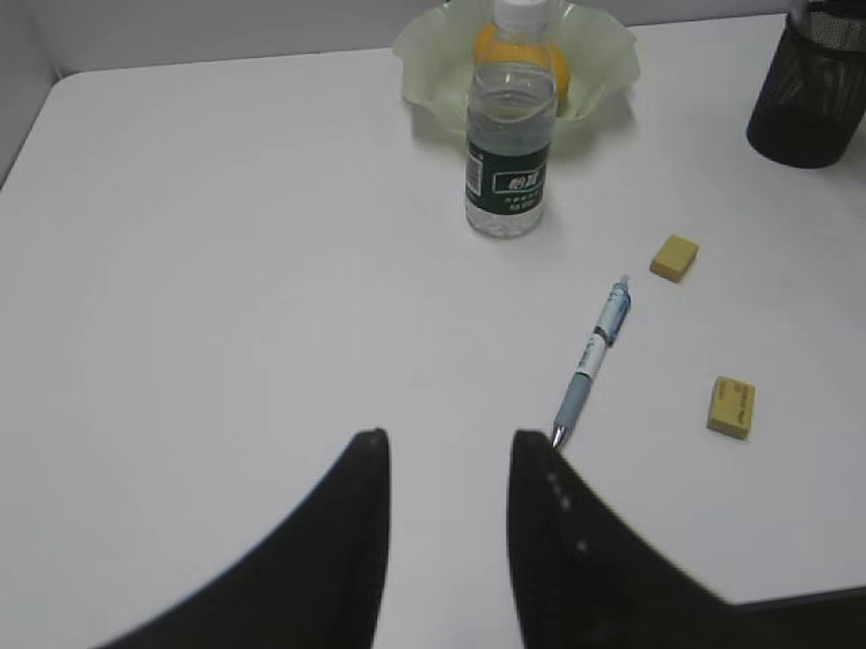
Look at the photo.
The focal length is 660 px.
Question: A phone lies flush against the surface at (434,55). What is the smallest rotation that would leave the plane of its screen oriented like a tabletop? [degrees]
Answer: Approximately 60 degrees

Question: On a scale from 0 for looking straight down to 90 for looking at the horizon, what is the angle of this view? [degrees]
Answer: Approximately 39 degrees

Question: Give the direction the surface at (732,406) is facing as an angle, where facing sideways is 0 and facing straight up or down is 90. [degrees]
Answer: Approximately 81 degrees

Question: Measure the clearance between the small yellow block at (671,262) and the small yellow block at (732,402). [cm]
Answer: Approximately 8.5 cm

